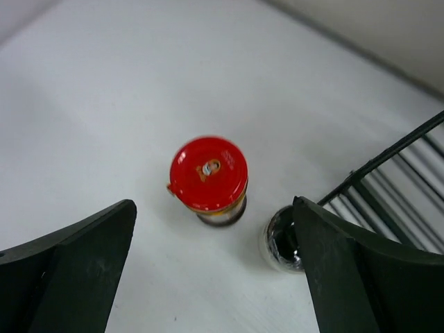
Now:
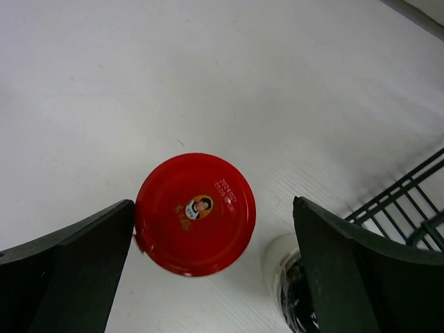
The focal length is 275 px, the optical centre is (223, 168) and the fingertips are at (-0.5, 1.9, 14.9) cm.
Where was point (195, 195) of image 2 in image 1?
[208, 159]
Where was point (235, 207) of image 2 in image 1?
[234, 166]
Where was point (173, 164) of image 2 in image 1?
[193, 142]
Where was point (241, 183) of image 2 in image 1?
[238, 153]
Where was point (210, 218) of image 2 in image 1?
[218, 173]
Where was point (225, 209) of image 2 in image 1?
[228, 168]
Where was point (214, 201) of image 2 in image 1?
[221, 163]
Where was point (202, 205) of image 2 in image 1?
[213, 165]
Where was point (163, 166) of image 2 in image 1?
[186, 144]
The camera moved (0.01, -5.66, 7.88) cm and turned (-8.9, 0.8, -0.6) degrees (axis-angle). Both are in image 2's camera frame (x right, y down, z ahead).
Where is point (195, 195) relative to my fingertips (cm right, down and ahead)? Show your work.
Match in image 1: (208, 159)
Lens distortion: small
Without the rotation = (208, 159) rotated by (8.9, -0.8, 0.6) degrees = (204, 115)
Disparity in y = 115 - 195 = -80 px
Pixels from centre = 115 - 168 = -53 px
Depth = (focal length * move down - pixels from centre * move ahead) / disparity = (275 * (-5.66) - (-53) * 7.88) / (-80) = (-1556.5 - (-417.64)) / (-80) = -1138.86 / (-80) = 14.2 cm
Right of the camera = (x - centre x) * depth / focal length = (195 - 223) * 14.2 / 275 = -1.4 cm
Down from the camera = (y - centre y) * depth / focal length = (195 - 168) * 14.2 / 275 = 1.4 cm
Offset = (right, down, depth) - fingertips = (-1.4, 1.4, 14.2) - (-0.5, 1.9, 14.9) = (-0.9, -0.5, -0.7) cm
Would closing now pinch that exact spot? yes
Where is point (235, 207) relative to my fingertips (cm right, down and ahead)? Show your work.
Match in image 1: (234, 166)
Lens distortion: small
Without the rotation = (234, 166) rotated by (8.9, -0.8, 0.6) degrees = (231, 123)
Disparity in y = 123 - 207 = -84 px
Pixels from centre = 123 - 168 = -45 px
Depth = (focal length * move down - pixels from centre * move ahead) / disparity = (275 * (-5.66) - (-45) * 7.88) / (-84) = (-1556.5 - (-354.6)) / (-84) = -1201.9 / (-84) = 14.3 cm
Right of the camera = (x - centre x) * depth / focal length = (235 - 223) * 14.3 / 275 = 0.6 cm
Down from the camera = (y - centre y) * depth / focal length = (207 - 168) * 14.3 / 275 = 2.0 cm
Offset = (right, down, depth) - fingertips = (0.6, 2.0, 14.3) - (-0.5, 1.9, 14.9) = (1.1, 0.1, -0.6) cm
Would closing now pinch that exact spot? yes
